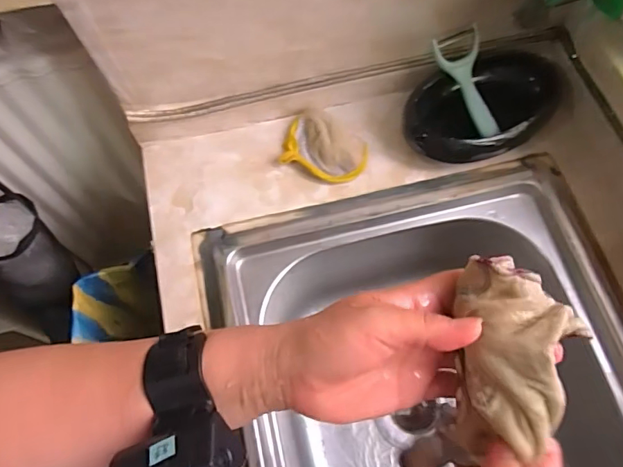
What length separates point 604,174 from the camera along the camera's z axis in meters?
0.553

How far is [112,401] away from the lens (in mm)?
282

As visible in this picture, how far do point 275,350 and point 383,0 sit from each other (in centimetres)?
39.8

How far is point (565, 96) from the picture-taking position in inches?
22.40

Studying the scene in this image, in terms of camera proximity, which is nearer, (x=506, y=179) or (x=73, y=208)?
(x=506, y=179)

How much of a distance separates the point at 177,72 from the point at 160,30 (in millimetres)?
56

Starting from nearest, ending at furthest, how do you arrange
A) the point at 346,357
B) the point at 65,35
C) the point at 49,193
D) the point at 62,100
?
the point at 346,357 → the point at 65,35 → the point at 62,100 → the point at 49,193

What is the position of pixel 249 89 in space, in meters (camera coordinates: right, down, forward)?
(-0.074, -0.172, 0.582)

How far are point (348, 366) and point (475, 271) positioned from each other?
0.084 meters

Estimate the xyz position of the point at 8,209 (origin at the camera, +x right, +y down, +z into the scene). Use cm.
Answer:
(-40.4, -3.2, 65.5)

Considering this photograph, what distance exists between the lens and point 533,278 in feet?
0.812

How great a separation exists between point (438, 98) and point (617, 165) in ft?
0.712

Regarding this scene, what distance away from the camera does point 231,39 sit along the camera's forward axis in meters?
0.512

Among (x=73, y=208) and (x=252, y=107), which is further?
(x=73, y=208)

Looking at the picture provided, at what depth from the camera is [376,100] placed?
621 mm

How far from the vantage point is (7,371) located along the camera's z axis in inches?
11.53

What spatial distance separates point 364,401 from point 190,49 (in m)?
0.404

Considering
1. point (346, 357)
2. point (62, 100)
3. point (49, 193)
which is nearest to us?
point (346, 357)

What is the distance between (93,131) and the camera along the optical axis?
0.671m

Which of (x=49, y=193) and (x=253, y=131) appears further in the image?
(x=49, y=193)

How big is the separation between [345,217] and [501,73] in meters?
0.259

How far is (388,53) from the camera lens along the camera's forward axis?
57.4 cm

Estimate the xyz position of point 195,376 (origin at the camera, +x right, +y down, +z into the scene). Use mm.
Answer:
(-67, 82, 280)
